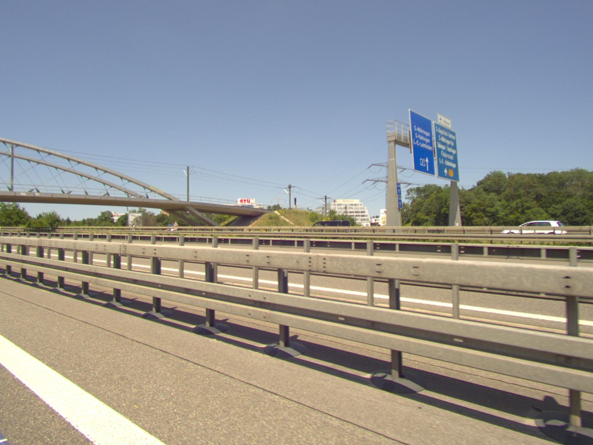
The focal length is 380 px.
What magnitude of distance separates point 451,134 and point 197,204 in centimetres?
4729

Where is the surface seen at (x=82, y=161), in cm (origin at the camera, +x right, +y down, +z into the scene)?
(-3329, -919, 5687)

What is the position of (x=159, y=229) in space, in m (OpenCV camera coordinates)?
(-14.41, 0.78, 39.15)

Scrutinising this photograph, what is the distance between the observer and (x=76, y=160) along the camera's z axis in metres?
56.3

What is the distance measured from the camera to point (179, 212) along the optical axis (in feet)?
254

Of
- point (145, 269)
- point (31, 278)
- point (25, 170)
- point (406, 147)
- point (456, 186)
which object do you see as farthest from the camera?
point (25, 170)

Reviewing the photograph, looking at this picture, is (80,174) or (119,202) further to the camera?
(80,174)

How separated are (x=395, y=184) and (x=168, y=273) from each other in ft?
67.6

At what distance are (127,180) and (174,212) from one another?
16.2 meters

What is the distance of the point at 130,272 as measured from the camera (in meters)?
11.3

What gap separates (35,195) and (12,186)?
290cm

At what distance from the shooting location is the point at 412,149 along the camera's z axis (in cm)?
2987

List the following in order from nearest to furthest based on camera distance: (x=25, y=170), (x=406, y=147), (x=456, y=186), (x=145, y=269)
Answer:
(x=145, y=269)
(x=406, y=147)
(x=456, y=186)
(x=25, y=170)

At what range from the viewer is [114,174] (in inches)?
2367

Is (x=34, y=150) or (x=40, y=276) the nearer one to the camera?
(x=40, y=276)

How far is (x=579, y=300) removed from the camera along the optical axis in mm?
2749

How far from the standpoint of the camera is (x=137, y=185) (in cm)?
6279

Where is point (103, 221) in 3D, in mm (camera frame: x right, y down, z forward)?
(-28075, -97, 53390)

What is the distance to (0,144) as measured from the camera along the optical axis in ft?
166

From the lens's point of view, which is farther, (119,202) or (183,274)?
(119,202)

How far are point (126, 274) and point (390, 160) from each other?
2210 centimetres

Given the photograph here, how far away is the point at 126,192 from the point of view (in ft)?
232

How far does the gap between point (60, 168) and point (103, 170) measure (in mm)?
10479
